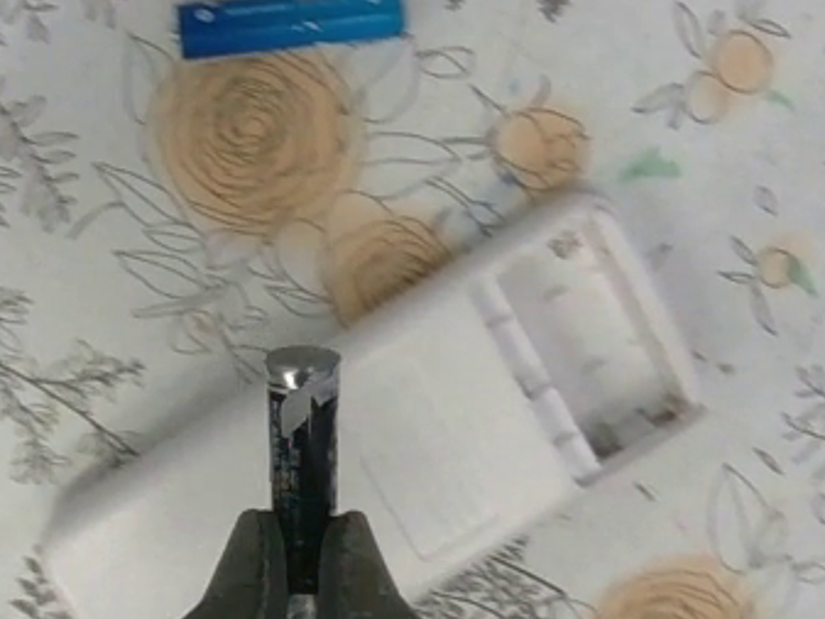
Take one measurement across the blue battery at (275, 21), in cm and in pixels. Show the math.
Real size ≈ 4.2 cm
Endpoints: (179, 32), (405, 7)
Apparent size = √((405 - 179)² + (32 - 7)²) = 227 px
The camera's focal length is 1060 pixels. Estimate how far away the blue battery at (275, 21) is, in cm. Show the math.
Depth = focal length × real size / apparent size = 1060 × 4.2 / 227 = 19.6 cm
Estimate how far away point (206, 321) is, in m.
0.214
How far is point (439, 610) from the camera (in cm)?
23.4
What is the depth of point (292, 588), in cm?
11.8
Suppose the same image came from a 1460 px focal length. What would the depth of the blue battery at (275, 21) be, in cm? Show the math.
Depth = focal length × real size / apparent size = 1460 × 4.2 / 227 = 27.0 cm
